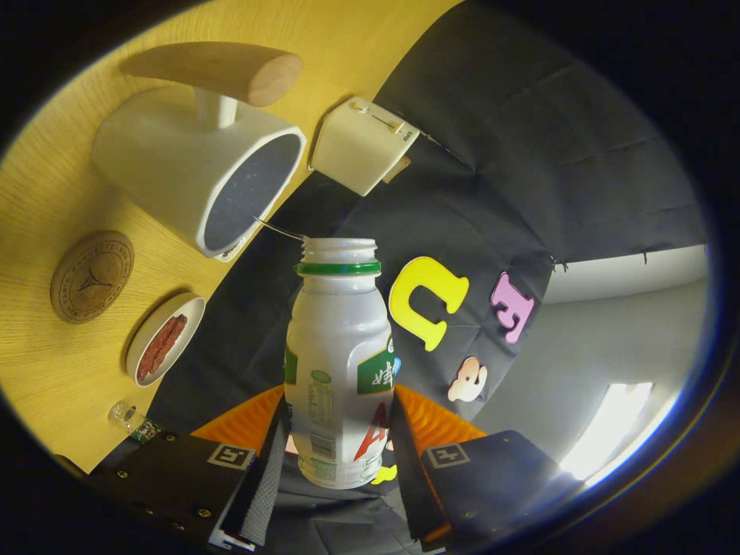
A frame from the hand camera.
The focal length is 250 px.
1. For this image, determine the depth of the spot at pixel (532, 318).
114.7 centimetres.
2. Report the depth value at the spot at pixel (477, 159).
92.1 centimetres.
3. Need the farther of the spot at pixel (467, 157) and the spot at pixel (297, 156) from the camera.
The spot at pixel (467, 157).
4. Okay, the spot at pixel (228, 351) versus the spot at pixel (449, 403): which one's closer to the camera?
The spot at pixel (228, 351).
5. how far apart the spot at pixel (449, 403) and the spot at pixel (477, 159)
118.1 centimetres.
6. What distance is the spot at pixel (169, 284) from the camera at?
24.2 centimetres.
